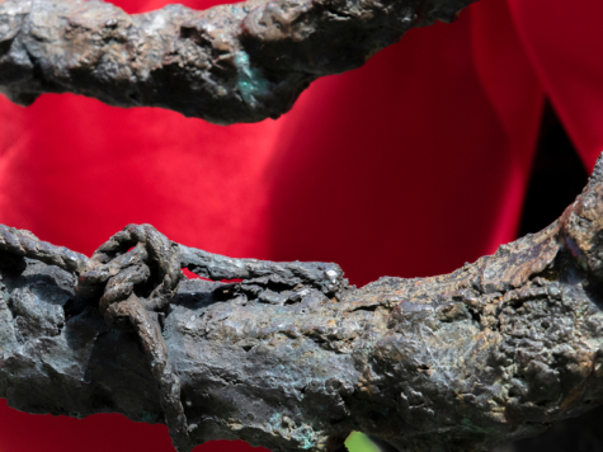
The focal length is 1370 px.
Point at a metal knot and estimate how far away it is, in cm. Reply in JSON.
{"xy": [137, 306], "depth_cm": 62.4}
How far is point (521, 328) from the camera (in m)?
0.570
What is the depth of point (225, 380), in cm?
62.2
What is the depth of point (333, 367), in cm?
60.4
